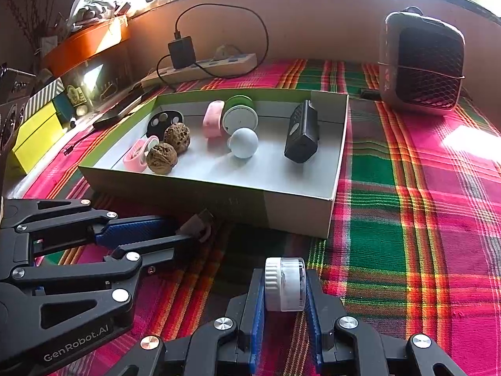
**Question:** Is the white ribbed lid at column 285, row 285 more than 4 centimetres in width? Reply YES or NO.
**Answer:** NO

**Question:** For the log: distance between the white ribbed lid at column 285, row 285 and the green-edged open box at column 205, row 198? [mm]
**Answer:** around 80 millimetres

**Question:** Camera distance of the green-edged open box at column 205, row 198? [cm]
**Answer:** around 15.0 centimetres

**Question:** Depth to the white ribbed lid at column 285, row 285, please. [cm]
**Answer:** around 10.4 centimetres

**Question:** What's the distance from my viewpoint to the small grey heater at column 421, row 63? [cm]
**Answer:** around 20.1 centimetres

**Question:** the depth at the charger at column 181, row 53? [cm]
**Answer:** around 37.9 centimetres

